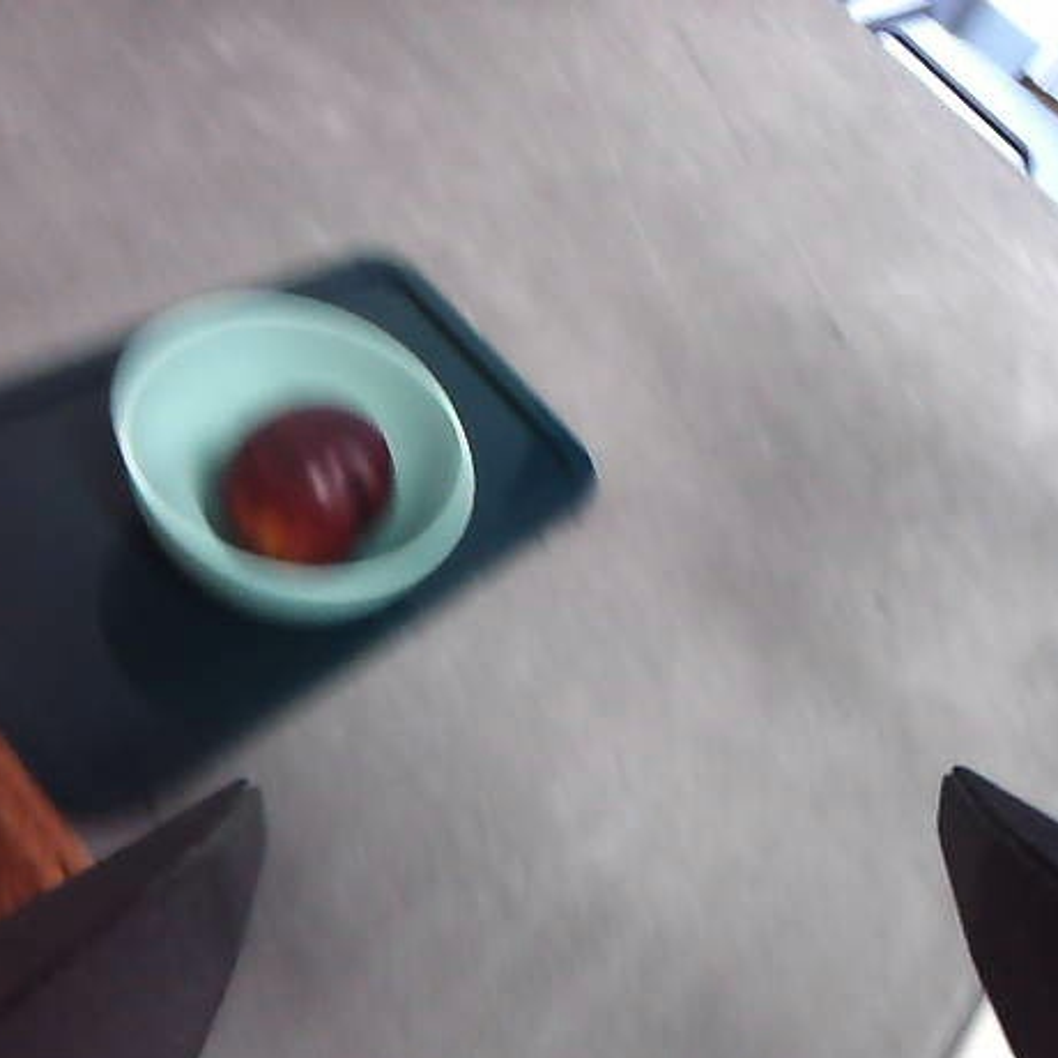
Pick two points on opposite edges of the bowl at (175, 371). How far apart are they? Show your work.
Real span ≈ 12.3 cm
Edge pixels: (142, 511), (446, 394)
Span in pixels = √((446 − 142)² + (511 − 394)²) = 326 px
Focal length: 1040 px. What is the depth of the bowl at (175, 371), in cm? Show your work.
Distance from the camera = focal length × real span ÷ span in pixels = 1040 × 12.3 ÷ 326 = 39.2 cm
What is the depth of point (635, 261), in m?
0.604
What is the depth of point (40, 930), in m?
0.088
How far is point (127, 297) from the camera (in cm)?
44.7
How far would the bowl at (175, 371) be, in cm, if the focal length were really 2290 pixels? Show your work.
Distance from the camera = focal length × real span ÷ span in pixels = 2290 × 12.3 ÷ 326 = 86.4 cm
